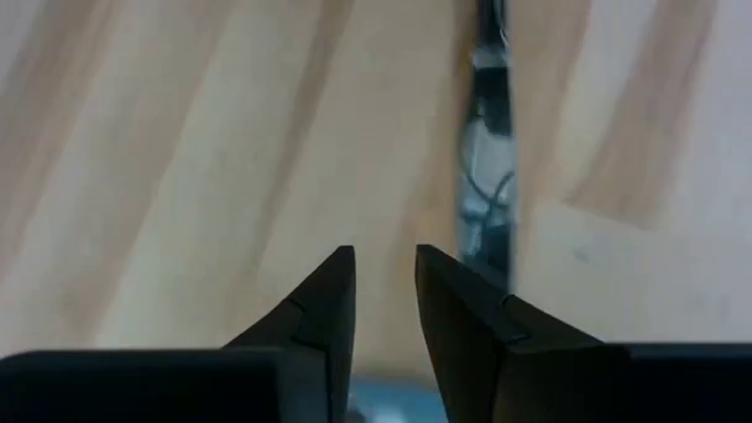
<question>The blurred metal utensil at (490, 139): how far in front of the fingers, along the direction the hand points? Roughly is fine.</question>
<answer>5cm</answer>
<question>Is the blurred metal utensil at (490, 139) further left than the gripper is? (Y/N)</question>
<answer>N</answer>
